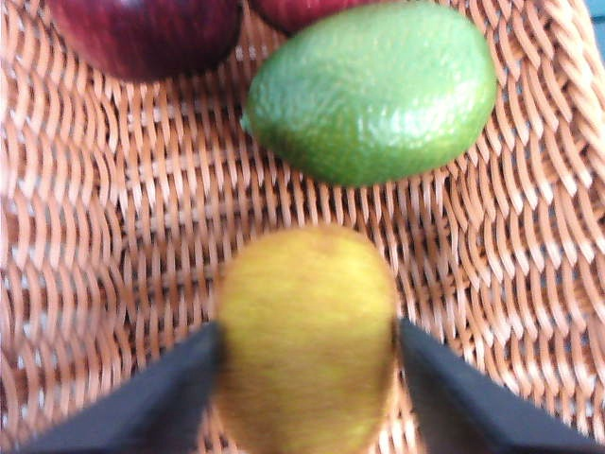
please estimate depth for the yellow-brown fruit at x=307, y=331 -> approx. 116 millimeters
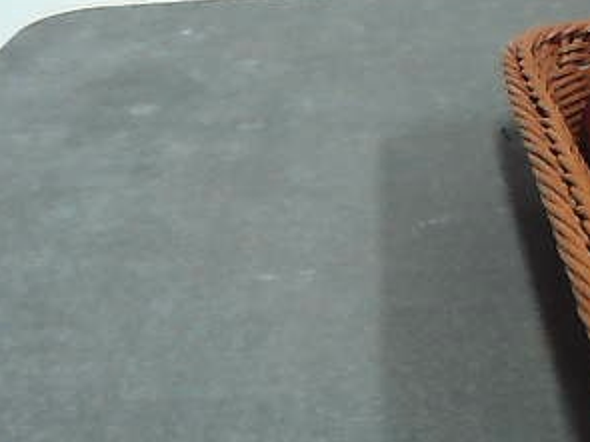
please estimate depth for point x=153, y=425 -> approx. 307 millimeters
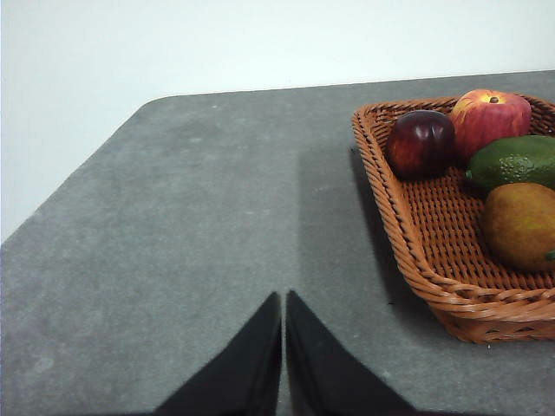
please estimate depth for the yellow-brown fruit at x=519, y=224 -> approx. 254 millimeters
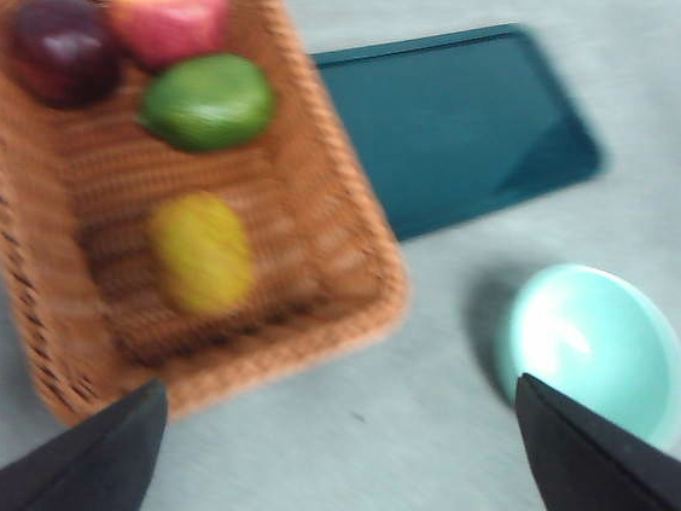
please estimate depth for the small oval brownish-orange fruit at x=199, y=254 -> approx. 295 millimeters
